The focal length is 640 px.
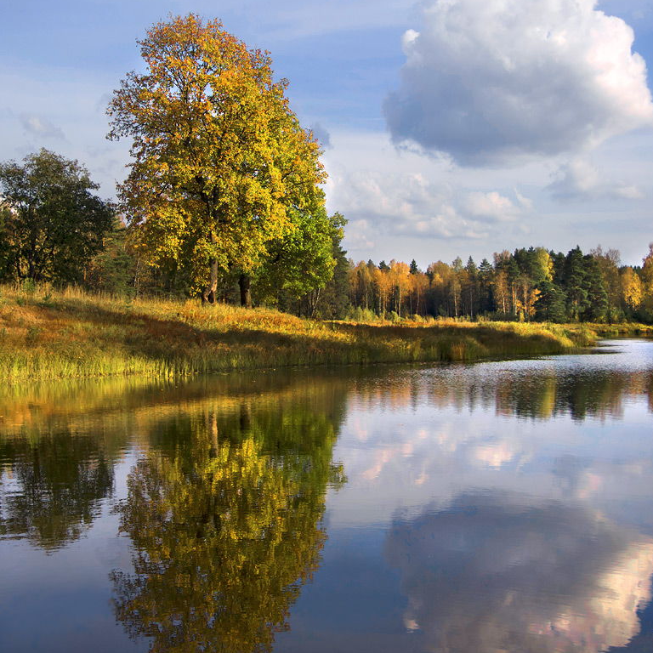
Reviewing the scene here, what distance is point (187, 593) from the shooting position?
15.6 feet

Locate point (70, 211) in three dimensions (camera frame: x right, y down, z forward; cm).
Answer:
(-1819, -818, 4398)

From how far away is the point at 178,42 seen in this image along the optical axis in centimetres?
3336

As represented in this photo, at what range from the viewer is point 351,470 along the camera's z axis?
350 inches

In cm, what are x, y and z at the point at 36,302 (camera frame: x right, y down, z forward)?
(-1250, -105, 2679)

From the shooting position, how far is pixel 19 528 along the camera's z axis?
248 inches

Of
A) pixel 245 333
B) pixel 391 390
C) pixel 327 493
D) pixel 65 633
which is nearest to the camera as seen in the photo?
pixel 65 633

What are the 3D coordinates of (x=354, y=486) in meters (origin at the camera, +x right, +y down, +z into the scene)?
(0.33, 1.98, 8.00)

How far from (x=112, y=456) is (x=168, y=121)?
27905 mm

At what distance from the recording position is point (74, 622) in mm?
4379

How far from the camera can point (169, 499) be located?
726cm

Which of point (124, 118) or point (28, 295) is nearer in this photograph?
point (28, 295)

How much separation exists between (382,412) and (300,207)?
1161 inches

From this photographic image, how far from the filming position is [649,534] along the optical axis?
6.51 meters

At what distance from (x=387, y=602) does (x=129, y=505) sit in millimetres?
3508

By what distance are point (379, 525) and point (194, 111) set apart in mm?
31189

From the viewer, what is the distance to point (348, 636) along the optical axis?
167 inches

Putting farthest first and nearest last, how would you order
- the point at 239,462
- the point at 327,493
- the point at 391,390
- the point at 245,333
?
the point at 245,333 → the point at 391,390 → the point at 239,462 → the point at 327,493

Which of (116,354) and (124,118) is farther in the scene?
(124,118)

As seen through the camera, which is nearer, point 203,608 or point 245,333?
point 203,608

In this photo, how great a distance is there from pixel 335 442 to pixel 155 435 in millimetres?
3207

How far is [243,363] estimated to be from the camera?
27.3 metres

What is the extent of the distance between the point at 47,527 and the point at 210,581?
2397mm
